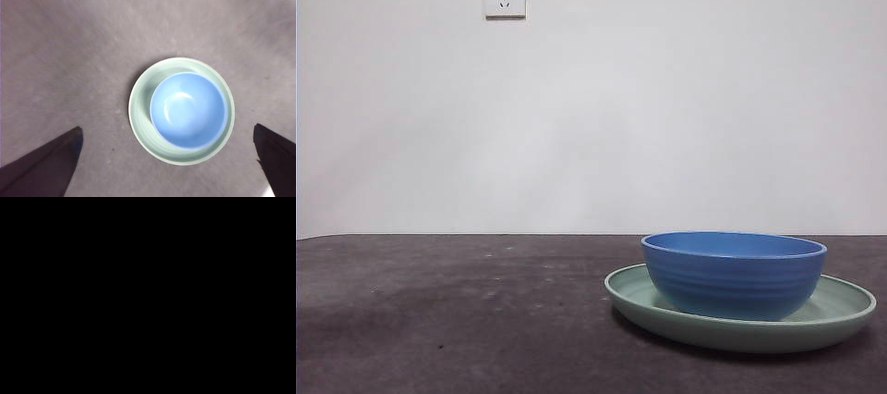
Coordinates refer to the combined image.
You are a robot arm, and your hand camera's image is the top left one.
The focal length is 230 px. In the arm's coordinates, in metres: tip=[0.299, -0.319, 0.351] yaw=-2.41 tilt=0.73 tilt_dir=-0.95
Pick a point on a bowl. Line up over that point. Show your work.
Bowl: at (188, 109)
Where the gripper would land: (153, 155)
Error right in the picture ≈ 0.068 m
Error up in the picture ≈ 0.088 m
Picture right, in the arm's axes = (cos(yaw), sin(yaw)) = (cos(-2.41), sin(-2.41)) = (-0.744, -0.668)
Picture up, in the arm's axes = (-sin(yaw), cos(yaw)) = (0.668, -0.744)
Move = error right × picture right + error up × picture up = 0.068 × (-0.744, -0.668) + 0.088 × (0.668, -0.744) = (0.008, -0.111) m
Target = tip + move = (0.299, -0.319) + (0.008, -0.111) = (0.307, -0.430) m
Length of the move = √(0.008² + (-0.111)²) = 0.111 m
Lined up to begin with (within 0.02 m)? 0.111 ≥ 0.02, so no
